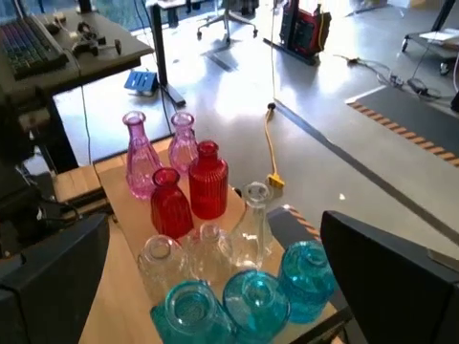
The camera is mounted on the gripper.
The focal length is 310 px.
Query: how far forward along the gripper's pointing direction is the red vase at (209, 166) relative to the finger tips
(in centimeters) Answer in JSON.
Result: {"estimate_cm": 31.2}
